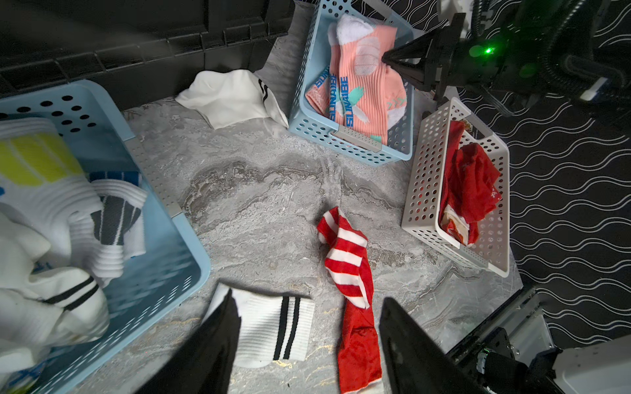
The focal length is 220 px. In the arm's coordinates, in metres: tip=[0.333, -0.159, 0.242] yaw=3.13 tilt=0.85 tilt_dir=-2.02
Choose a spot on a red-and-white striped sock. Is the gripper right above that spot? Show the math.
Red-and-white striped sock: pixel (347, 266)
Spot straight below the gripper: (236, 274)
Error right in the picture: about 0.154 m
Error up in the picture: about 0.007 m
Picture right, in the arm's axes = (cos(yaw), sin(yaw)) = (cos(3.13), sin(3.13)) = (-1.000, 0.012)
Picture up, in the arm's axes = (-sin(yaw), cos(yaw)) = (-0.012, -1.000)
Move = error right * picture right + error up * picture up = 0.154 * (-1.000, 0.012) + 0.007 * (-0.012, -1.000) = (-0.154, -0.005) m
New position = tip + move = (0.333, -0.159) + (-0.154, -0.005) = (0.179, -0.164) m
Length of the move = sqrt((-0.154)^2 + (-0.005)^2) = 0.154 m
Lined up (within 0.02 m)? 0.154 >= 0.02, so no
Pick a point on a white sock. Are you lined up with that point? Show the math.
White sock: pixel (268, 343)
Spot straight below the gripper: (236, 274)
Error right in the picture: about 0.043 m
Error up in the picture: about -0.078 m
Picture right, in the arm's axes = (cos(yaw), sin(yaw)) = (cos(3.13), sin(3.13)) = (-1.000, 0.012)
Picture up, in the arm's axes = (-sin(yaw), cos(yaw)) = (-0.012, -1.000)
Move = error right * picture right + error up * picture up = 0.043 * (-1.000, 0.012) + (-0.078) * (-0.012, -1.000) = (-0.042, 0.079) m
New position = tip + move = (0.333, -0.159) + (-0.042, 0.079) = (0.291, -0.080) m
Length of the move = sqrt((-0.042)^2 + 0.079^2) = 0.089 m
Lined up (within 0.02 m)? 0.089 >= 0.02, so no
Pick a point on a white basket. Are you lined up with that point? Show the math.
White basket: pixel (478, 257)
Spot straight below the gripper: (236, 274)
Error right in the picture: about 0.395 m
Error up in the picture: about 0.015 m
Picture right, in the arm's axes = (cos(yaw), sin(yaw)) = (cos(3.13), sin(3.13)) = (-1.000, 0.012)
Picture up, in the arm's axes = (-sin(yaw), cos(yaw)) = (-0.012, -1.000)
Move = error right * picture right + error up * picture up = 0.395 * (-1.000, 0.012) + 0.015 * (-0.012, -1.000) = (-0.395, -0.010) m
New position = tip + move = (0.333, -0.159) + (-0.395, -0.010) = (-0.062, -0.169) m
Length of the move = sqrt((-0.395)^2 + (-0.010)^2) = 0.395 m
Lined up (within 0.02 m)? 0.395 >= 0.02, so no
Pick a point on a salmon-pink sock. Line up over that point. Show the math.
Salmon-pink sock: pixel (371, 85)
Spot straight below the gripper: (236, 274)
Error right in the picture: about 0.184 m
Error up in the picture: about 0.278 m
Picture right, in the arm's axes = (cos(yaw), sin(yaw)) = (cos(3.13), sin(3.13)) = (-1.000, 0.012)
Picture up, in the arm's axes = (-sin(yaw), cos(yaw)) = (-0.012, -1.000)
Move = error right * picture right + error up * picture up = 0.184 * (-1.000, 0.012) + 0.278 * (-0.012, -1.000) = (-0.187, -0.276) m
New position = tip + move = (0.333, -0.159) + (-0.187, -0.276) = (0.146, -0.435) m
Length of the move = sqrt((-0.187)^2 + (-0.276)^2) = 0.333 m
Lined up to begin with (within 0.02 m)? 0.333 >= 0.02, so no
